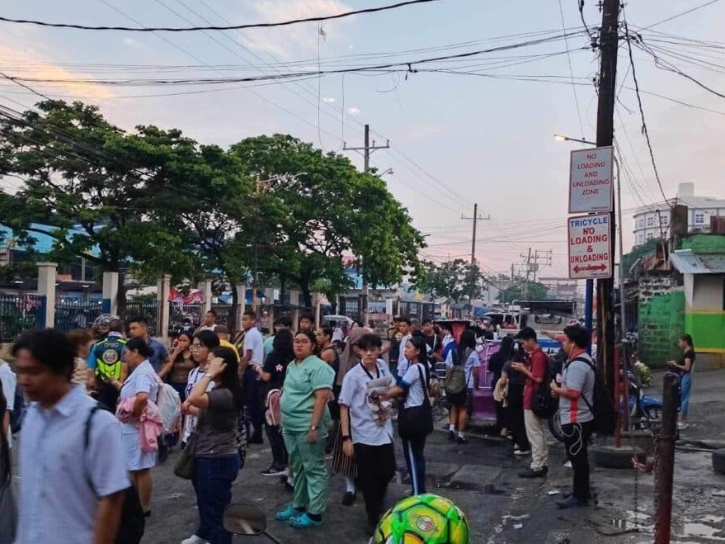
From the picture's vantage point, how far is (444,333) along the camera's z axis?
1701 centimetres

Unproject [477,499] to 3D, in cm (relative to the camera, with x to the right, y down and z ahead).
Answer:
(117, 233, 708)

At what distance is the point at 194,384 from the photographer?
5.55 m

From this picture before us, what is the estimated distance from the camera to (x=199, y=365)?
5622mm

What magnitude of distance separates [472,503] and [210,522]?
3.11 m

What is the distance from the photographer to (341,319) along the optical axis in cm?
3084

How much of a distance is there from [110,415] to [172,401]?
2.97 m

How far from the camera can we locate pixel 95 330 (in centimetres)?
958

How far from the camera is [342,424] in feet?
19.7

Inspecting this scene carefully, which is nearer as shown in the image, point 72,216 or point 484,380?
point 484,380

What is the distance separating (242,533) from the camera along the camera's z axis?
247 centimetres

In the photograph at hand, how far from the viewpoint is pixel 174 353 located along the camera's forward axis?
25.2 ft

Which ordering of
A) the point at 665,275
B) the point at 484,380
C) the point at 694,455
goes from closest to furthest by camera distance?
the point at 694,455, the point at 484,380, the point at 665,275

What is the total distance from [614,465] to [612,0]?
6.62 metres

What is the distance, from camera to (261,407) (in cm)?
919

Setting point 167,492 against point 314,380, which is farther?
point 167,492

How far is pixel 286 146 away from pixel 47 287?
603 inches

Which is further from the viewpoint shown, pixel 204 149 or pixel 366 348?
pixel 204 149

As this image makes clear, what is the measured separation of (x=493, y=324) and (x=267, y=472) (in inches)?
705

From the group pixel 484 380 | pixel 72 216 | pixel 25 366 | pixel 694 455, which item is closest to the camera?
pixel 25 366

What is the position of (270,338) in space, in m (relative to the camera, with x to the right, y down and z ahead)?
(-1.27, 0.92, 9.66)

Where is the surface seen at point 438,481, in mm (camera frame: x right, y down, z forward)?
(862, 2379, 7872)

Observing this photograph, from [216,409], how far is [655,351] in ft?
66.3
